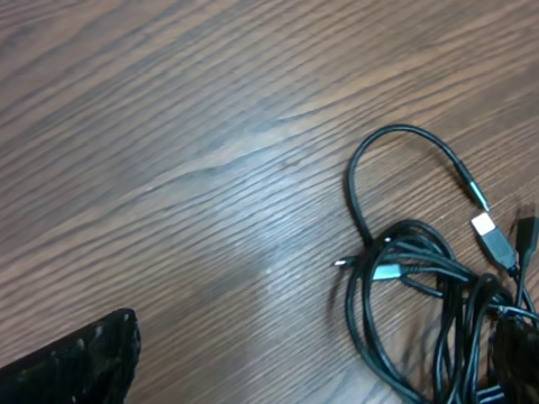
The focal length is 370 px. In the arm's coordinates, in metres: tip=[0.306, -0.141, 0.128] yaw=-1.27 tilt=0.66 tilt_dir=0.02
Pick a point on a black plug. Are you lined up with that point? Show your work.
Black plug: pixel (528, 233)
Where the gripper would land, going straight down: (273, 293)
Error right in the image ≈ 0.178 m
Error up in the image ≈ 0.042 m
Image right, in the arm's axes = (cos(yaw), sin(yaw)) = (cos(-1.27), sin(-1.27)) = (0.296, -0.955)
Image up, in the arm's axes = (-sin(yaw), cos(yaw)) = (0.955, 0.296)
Move = error right × image right + error up × image up = 0.178 × (0.296, -0.955) + 0.042 × (0.955, 0.296) = (0.093, -0.158) m
New position = tip + move = (0.306, -0.141) + (0.093, -0.158) = (0.399, -0.299) m
Length of the move = √(0.093² + (-0.158)²) = 0.183 m
Lined up (within 0.02 m)? 0.183 ≥ 0.02, so no
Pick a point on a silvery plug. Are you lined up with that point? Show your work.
Silvery plug: pixel (492, 238)
Where the gripper would land, going straight down: (273, 293)
Error right in the image ≈ 0.152 m
Error up in the image ≈ 0.039 m
Image right, in the arm's axes = (cos(yaw), sin(yaw)) = (cos(-1.27), sin(-1.27)) = (0.296, -0.955)
Image up, in the arm's axes = (-sin(yaw), cos(yaw)) = (0.955, 0.296)
Move = error right × image right + error up × image up = 0.152 × (0.296, -0.955) + 0.039 × (0.955, 0.296) = (0.082, -0.134) m
New position = tip + move = (0.306, -0.141) + (0.082, -0.134) = (0.388, -0.275) m
Length of the move = √(0.082² + (-0.134)²) = 0.157 m
Lined up (within 0.02 m)? 0.157 ≥ 0.02, so no
